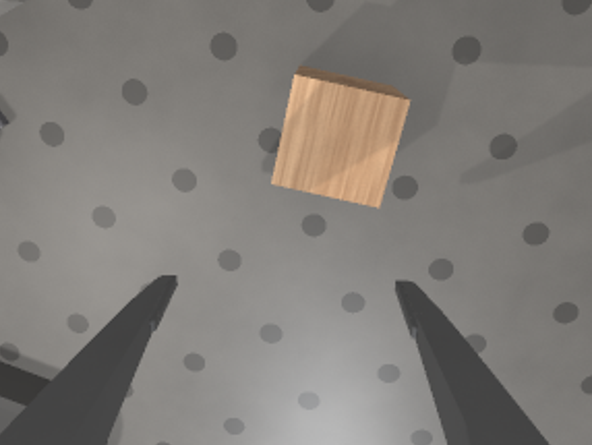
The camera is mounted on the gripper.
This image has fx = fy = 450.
Question: Tell me how much more distant point 543,189 is than point 344,172.
Answer: around 4.1 cm

Question: The block at pixel 340,135 is how far from point 234,102?
Answer: around 6.2 cm

Question: Judging from the image, how far is point 543,189 from point 344,172?
Answer: around 10.3 cm

Question: Depth-wise, point 228,309 or the block at pixel 340,135: which comes first?
Answer: the block at pixel 340,135

Question: Find the distance between point 234,102 and the camera.
Answer: around 19.4 cm

